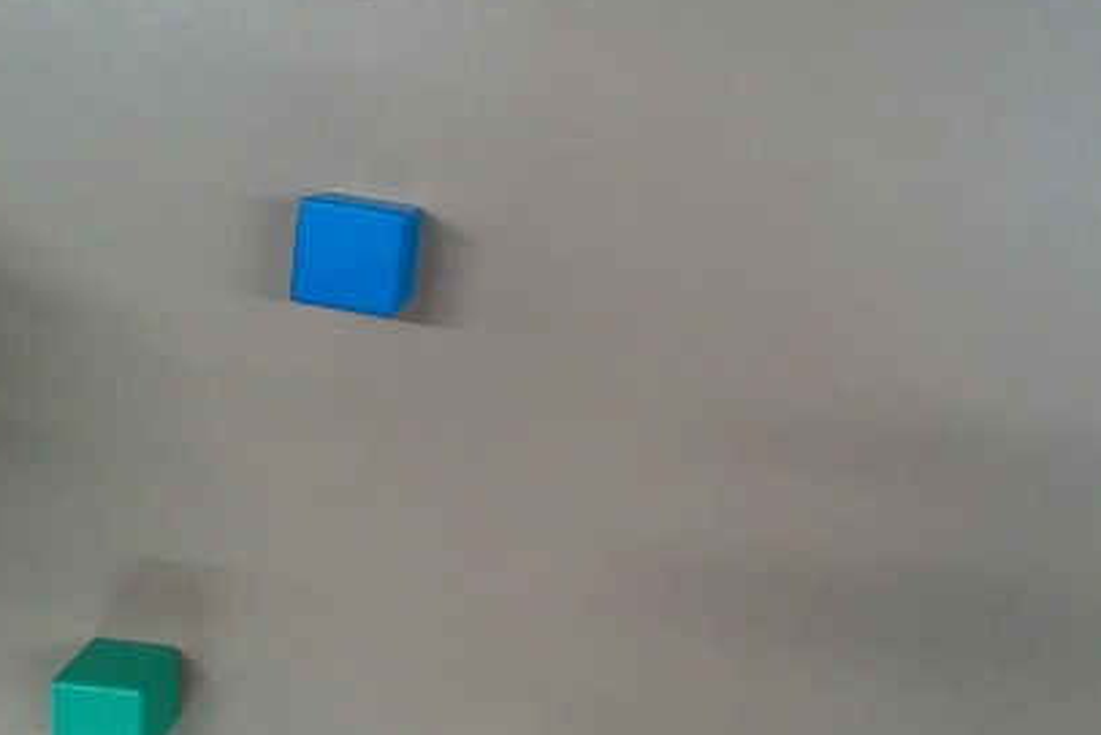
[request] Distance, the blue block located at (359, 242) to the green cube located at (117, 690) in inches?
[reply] ~10.8 inches
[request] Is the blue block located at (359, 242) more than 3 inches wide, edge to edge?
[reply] no
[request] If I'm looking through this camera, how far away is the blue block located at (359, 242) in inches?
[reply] ~19.0 inches
